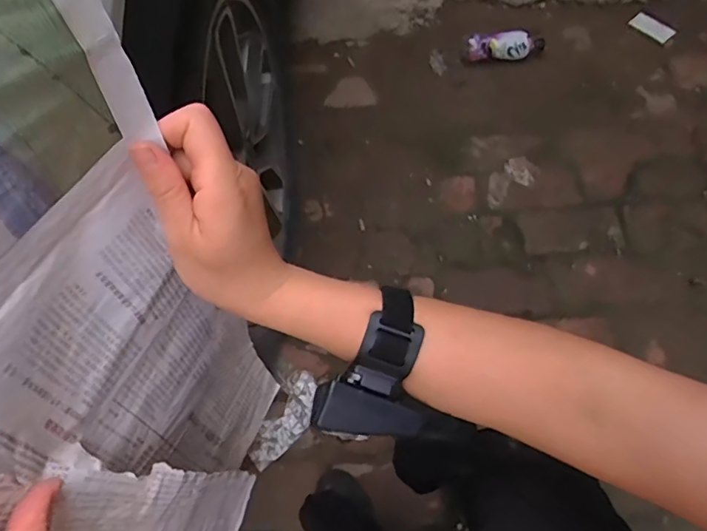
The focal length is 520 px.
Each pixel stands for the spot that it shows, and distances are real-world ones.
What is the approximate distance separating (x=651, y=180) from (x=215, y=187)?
1229 millimetres

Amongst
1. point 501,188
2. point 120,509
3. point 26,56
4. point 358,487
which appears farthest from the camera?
point 501,188

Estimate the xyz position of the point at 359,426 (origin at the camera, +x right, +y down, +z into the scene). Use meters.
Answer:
(0.004, 0.105, 0.340)

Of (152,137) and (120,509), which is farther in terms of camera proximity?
(120,509)

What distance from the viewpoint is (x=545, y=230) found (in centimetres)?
118.6

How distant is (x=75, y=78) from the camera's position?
0.235 m

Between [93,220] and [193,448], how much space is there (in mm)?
270

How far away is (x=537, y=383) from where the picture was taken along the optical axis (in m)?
0.316

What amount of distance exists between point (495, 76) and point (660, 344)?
0.834 metres

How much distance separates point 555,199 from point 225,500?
1059 mm

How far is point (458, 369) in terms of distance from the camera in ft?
1.055

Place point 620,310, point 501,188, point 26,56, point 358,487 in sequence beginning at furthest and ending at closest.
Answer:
point 501,188 > point 620,310 > point 358,487 > point 26,56

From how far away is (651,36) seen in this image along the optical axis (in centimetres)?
152.9

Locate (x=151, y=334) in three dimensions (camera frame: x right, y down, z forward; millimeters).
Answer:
(-130, 44, 337)

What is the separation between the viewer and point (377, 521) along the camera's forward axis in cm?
92.5

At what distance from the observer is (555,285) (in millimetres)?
1122

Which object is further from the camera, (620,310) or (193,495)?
(620,310)

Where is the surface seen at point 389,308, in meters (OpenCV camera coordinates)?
(0.023, 0.027, 0.332)

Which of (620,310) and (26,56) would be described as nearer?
(26,56)

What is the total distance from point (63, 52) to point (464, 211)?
3.459 ft

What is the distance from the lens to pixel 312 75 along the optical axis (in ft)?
4.572

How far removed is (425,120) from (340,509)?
40.77 inches

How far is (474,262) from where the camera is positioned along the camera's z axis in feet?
3.736
